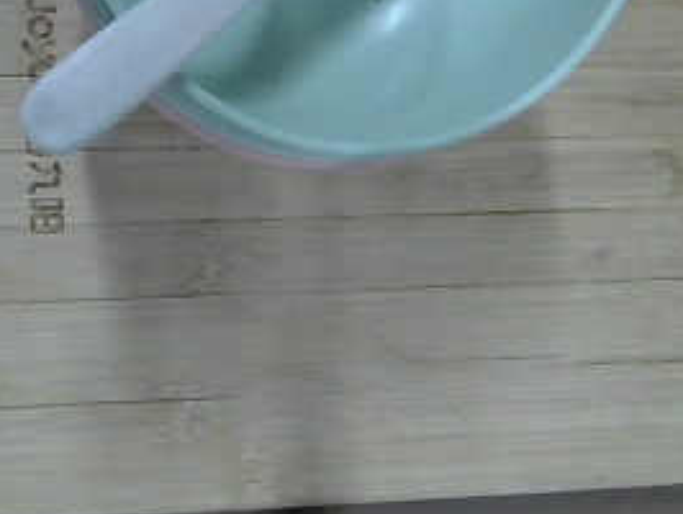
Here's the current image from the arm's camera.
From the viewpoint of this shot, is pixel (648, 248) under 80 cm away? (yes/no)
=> Yes
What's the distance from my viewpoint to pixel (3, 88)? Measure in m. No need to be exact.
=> 0.34 m, roughly.
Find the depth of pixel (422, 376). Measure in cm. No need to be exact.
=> That's 37 cm.
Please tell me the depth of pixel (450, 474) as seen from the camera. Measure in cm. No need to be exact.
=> Estimated at 37 cm.
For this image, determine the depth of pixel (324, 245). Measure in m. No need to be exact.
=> Somewhere near 0.36 m.
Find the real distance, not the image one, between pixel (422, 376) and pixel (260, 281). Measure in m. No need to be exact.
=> roughly 0.06 m
